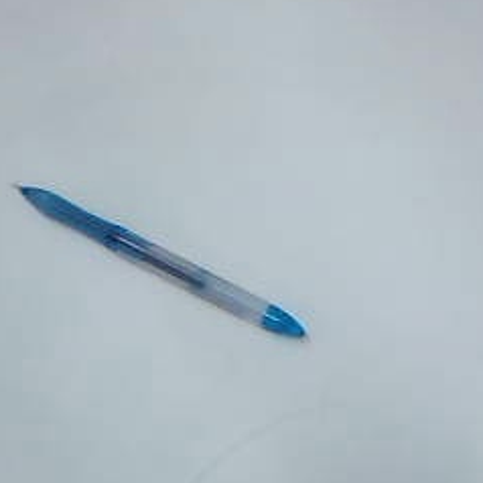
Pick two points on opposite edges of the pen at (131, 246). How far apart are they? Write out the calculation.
Physical size ≈ 13.9 cm
Opposite edges: (17, 187), (303, 335)
Size in the image = √((303 - 17)² + (335 - 187)²) = 322 px
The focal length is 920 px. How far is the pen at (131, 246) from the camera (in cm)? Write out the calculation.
Distance = focal length · physical size / size in the image = 920 · 13.9 / 322 = 39.7 cm
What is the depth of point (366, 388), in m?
0.370
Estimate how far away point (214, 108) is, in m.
0.394
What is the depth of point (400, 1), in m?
0.391
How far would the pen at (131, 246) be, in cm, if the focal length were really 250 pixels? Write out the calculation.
Distance = focal length · physical size / size in the image = 250 · 13.9 / 322 = 10.8 cm
